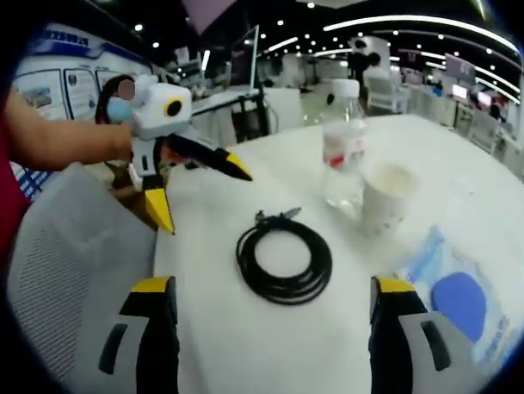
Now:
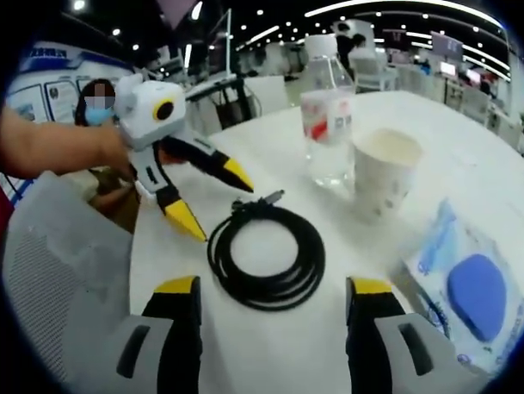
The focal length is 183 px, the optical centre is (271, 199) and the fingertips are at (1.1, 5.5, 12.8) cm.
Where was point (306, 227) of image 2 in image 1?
[319, 240]
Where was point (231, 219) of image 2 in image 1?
[256, 227]
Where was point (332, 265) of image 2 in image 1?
[337, 271]
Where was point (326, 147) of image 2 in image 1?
[341, 175]
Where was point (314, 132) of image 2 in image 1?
[332, 161]
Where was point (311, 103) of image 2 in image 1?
[332, 138]
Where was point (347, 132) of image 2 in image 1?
[359, 163]
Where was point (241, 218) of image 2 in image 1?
[263, 228]
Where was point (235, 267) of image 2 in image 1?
[258, 267]
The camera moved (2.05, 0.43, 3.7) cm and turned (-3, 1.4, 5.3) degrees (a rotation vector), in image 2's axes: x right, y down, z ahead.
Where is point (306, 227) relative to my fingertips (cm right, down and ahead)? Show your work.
Match in image 1: (319, 240)
Lens distortion: too large to triangulate
Depth ≈ 17.5 cm
Right of the camera ≈ 3.5 cm
Down from the camera ≈ 2.7 cm
Offset = (right, down, depth) - fingertips = (3.5, 2.7, 17.5) - (1.1, 5.5, 12.8) = (2.4, -2.8, 4.7) cm
If I closed now, would that point be between the fingertips? no
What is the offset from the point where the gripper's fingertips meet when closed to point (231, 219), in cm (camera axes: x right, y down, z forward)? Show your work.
Match in image 1: (256, 227)
Lens distortion: small
Corrected for the turn = (256, 227) rotated by (3, -1.4, -5.3) degrees = (254, 219)
Shift in x = 254 - 231 = 23 px
Pixels from centre = 254 - 271 = -17 px
Depth = (focal length · move right - pixels from centre · move ahead) / shift = (183 · 2.05 - (-17) · 3.7) / 23 = (375.15 - (-62.9)) / 23 = 438.05 / 23 = 19.0 cm
Right of the camera = (x - centre x) · depth / focal length = (231 - 271) · 19.0 / 183 = -4.2 cm
Down from the camera = (y - centre y) · depth / focal length = (219 - 199) · 19.0 / 183 = 2.1 cm
Offset = (right, down, depth) - fingertips = (-4.2, 2.1, 19.0) - (1.1, 5.5, 12.8) = (-5.3, -3.4, 6.2) cm
If I closed now, would that point be between the fingertips? no
